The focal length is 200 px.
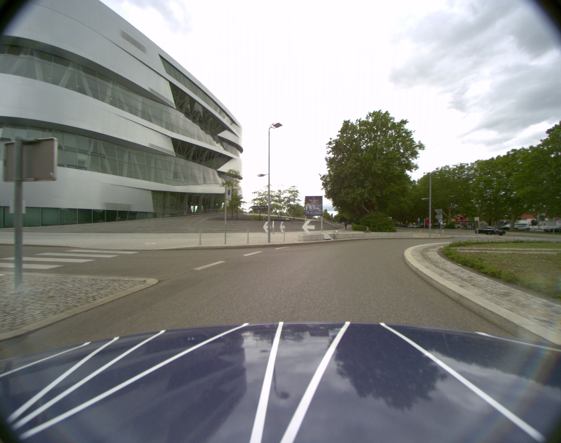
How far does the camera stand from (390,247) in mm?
14907

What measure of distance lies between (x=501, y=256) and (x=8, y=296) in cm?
1673

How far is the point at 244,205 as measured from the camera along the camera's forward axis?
48.0 meters

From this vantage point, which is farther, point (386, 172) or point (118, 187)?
point (118, 187)

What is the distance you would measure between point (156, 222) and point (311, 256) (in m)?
39.9

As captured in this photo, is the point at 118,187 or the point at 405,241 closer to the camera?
the point at 405,241

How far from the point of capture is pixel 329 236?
61.1ft

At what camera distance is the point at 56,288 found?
5.02 metres

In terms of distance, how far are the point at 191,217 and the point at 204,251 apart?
154 feet

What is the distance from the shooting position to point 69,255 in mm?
9553

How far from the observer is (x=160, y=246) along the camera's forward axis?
501 inches

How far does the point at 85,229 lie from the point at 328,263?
39.7 meters

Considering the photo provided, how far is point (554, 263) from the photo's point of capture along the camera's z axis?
24.1 ft

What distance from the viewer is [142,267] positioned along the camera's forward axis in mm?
7343

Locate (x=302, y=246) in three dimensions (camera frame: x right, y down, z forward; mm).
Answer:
(1519, 1703, 14541)

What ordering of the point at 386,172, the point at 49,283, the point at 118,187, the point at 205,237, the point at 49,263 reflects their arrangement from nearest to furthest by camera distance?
the point at 49,283 < the point at 49,263 < the point at 205,237 < the point at 386,172 < the point at 118,187

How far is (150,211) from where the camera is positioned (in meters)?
50.8

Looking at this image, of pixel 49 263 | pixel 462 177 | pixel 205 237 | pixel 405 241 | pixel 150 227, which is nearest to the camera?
pixel 49 263

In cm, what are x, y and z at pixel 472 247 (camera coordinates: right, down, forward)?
(1316, 161, 1358)

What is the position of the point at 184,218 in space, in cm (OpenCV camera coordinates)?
(-2524, -146, 5096)

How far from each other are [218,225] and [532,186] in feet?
193

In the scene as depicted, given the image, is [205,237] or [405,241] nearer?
[205,237]

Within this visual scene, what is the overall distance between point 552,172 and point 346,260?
49.1 meters
